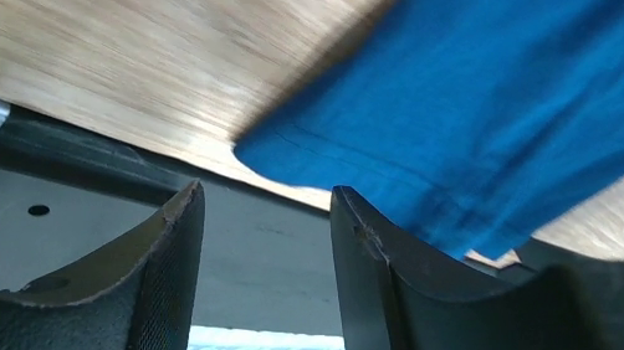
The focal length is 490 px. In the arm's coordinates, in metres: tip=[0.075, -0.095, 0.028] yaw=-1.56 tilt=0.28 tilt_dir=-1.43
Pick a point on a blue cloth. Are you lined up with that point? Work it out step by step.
Blue cloth: pixel (512, 87)
Where the gripper would land: (253, 144)
Error right in the picture: about 0.096 m
Error up in the picture: about 0.004 m
Picture right, in the arm's axes = (cos(yaw), sin(yaw)) = (cos(-1.56), sin(-1.56)) = (0.011, -1.000)
Picture up, in the arm's axes = (-sin(yaw), cos(yaw)) = (1.000, 0.011)
Move = error right * picture right + error up * picture up = 0.096 * (0.011, -1.000) + 0.004 * (1.000, 0.011) = (0.005, -0.096) m
Target = tip + move = (0.075, -0.095) + (0.005, -0.096) = (0.080, -0.191) m
Distance to move = sqrt(0.005^2 + (-0.096)^2) = 0.096 m
Lined up (within 0.02 m)? 0.096 >= 0.02, so no
